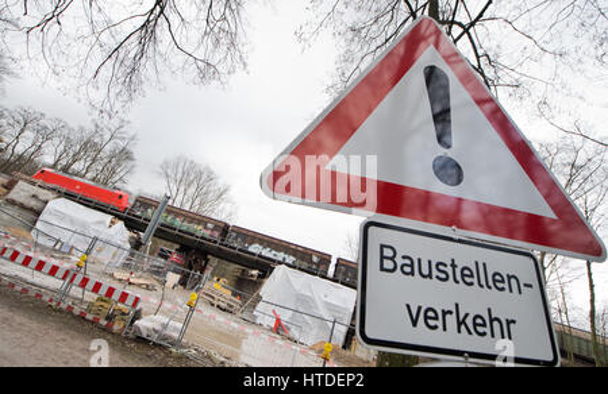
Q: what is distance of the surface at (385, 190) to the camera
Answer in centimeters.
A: ~96.2 cm.
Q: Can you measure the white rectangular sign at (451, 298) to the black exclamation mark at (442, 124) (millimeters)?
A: ~535 mm.
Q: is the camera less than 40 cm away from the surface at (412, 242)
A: No.
